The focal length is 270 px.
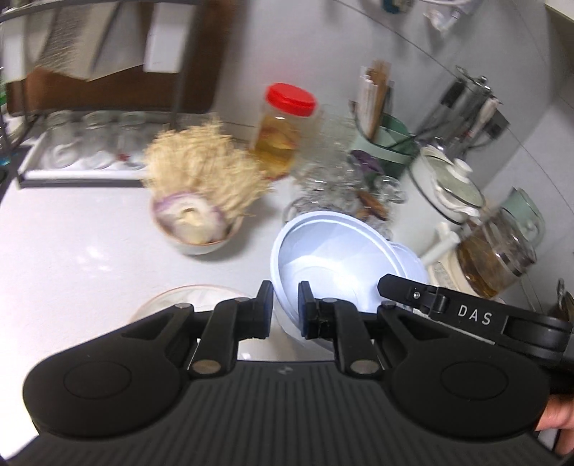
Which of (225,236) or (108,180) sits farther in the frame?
(108,180)

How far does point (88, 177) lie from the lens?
0.338 meters

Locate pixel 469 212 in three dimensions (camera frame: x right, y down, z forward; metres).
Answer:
(0.338, -0.024, 0.416)

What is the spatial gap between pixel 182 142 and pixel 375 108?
331mm

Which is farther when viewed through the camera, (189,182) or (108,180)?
(108,180)

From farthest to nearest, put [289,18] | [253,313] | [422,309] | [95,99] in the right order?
1. [289,18]
2. [95,99]
3. [422,309]
4. [253,313]

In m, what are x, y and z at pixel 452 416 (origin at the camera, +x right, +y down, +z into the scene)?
(0.035, 0.040, 0.037)

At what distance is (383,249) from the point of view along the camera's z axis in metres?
0.218

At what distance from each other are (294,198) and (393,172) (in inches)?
9.72

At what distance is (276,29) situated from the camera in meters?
0.375

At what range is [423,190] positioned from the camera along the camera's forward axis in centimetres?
45.8

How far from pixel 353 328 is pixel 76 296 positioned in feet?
1.084

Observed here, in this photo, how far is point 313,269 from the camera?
0.736 feet

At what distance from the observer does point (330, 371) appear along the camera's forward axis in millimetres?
59

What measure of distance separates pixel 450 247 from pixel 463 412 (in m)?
0.463

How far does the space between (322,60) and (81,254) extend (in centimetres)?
51.8

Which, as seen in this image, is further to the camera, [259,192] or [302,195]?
[302,195]

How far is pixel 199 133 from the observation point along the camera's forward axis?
324mm

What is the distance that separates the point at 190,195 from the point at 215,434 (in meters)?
0.280

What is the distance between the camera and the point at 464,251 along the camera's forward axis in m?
0.492

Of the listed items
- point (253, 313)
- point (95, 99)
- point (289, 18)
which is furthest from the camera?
point (289, 18)

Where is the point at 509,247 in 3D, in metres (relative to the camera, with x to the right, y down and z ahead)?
(0.432, 0.043, 0.386)

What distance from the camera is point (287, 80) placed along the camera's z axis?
462 millimetres
